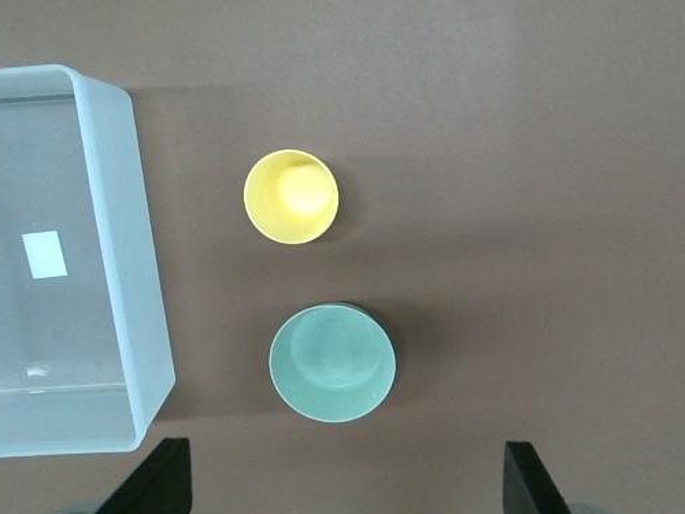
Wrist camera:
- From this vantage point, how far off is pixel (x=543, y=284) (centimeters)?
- Somewhere near 51.5cm.
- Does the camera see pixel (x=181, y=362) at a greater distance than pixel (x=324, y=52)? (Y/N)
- Y
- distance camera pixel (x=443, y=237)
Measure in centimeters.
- It's roughly 51.3cm from the lens.
